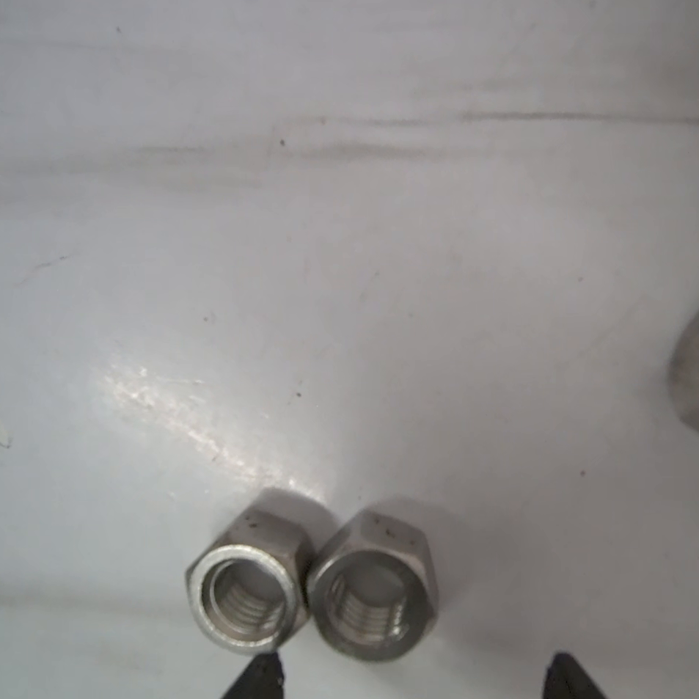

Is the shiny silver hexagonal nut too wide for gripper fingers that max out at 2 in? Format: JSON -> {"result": false}
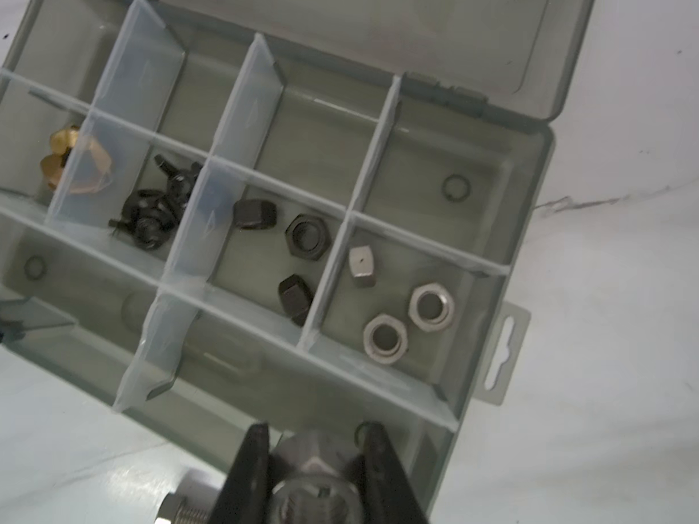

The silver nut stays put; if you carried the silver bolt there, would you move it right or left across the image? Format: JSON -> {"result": "right"}
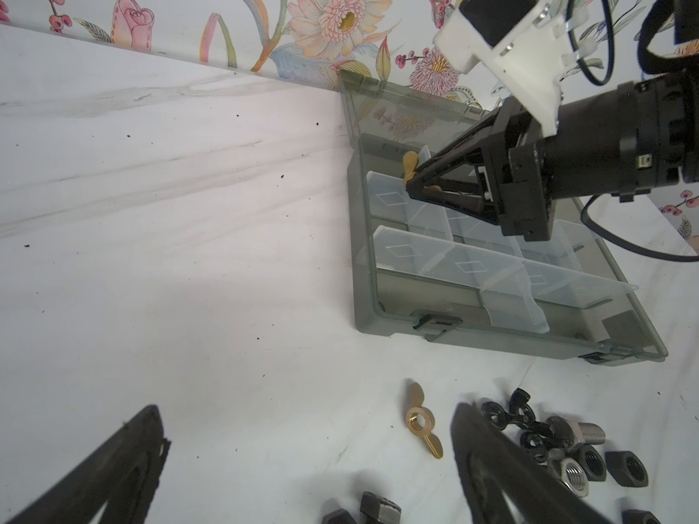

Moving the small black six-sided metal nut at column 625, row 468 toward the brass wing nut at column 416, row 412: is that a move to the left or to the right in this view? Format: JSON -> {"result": "left"}
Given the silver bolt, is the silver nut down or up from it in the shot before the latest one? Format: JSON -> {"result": "up"}
